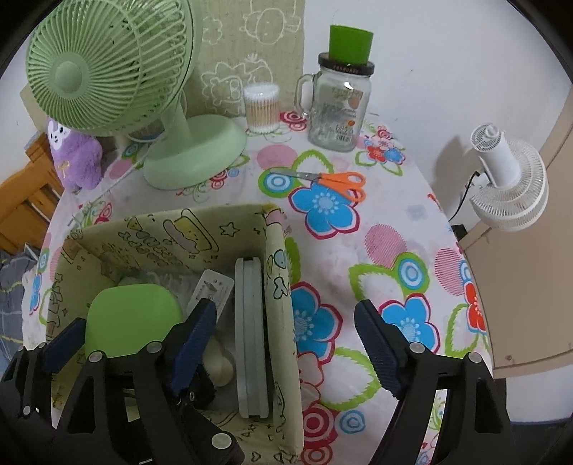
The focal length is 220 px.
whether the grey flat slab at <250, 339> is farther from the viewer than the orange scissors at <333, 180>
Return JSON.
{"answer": false}
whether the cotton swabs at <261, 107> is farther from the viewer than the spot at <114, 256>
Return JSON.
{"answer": true}
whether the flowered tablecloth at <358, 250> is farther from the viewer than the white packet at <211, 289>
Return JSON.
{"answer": true}
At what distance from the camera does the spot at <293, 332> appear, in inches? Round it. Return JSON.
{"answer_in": 4}
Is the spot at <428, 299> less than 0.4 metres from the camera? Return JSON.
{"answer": true}
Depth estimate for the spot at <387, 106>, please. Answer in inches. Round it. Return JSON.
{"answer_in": 15}
